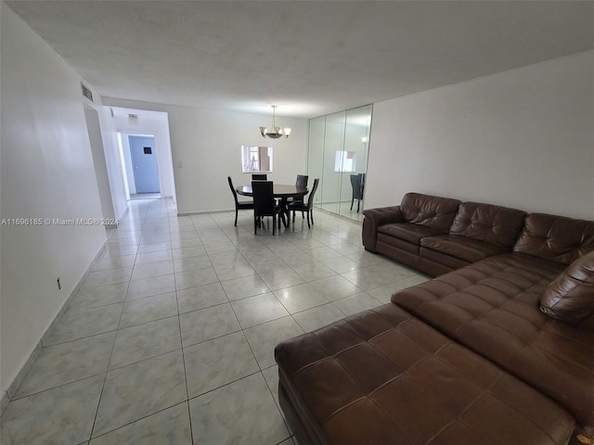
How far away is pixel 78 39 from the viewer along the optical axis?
7.54ft

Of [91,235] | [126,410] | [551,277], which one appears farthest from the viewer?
[91,235]

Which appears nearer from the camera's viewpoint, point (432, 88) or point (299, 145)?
point (432, 88)

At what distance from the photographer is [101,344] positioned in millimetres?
1782

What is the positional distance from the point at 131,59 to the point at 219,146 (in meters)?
3.04

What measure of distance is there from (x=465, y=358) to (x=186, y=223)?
5077 millimetres

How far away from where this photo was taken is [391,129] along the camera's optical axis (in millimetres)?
4273

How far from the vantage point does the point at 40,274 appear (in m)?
1.82

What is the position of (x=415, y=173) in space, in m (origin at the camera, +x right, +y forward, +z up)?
(1.94, 3.92, 0.80)

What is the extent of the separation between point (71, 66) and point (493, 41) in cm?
467

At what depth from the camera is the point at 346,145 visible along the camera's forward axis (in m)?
5.71

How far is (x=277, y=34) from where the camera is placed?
2.12m

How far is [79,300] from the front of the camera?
230 cm

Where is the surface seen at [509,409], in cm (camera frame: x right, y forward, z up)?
(79, 89, -70)

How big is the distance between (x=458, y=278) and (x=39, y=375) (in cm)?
297

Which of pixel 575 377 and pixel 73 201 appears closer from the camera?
pixel 575 377

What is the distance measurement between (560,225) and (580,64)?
1544 millimetres

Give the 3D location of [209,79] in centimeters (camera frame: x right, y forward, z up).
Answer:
(-123, 336, 202)

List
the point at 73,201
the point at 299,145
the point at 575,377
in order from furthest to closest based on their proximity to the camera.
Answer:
the point at 299,145 → the point at 73,201 → the point at 575,377

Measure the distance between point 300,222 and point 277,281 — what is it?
2.71 metres

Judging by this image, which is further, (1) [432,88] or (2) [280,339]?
(1) [432,88]

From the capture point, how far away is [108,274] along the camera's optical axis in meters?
2.81

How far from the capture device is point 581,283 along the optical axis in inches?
50.7
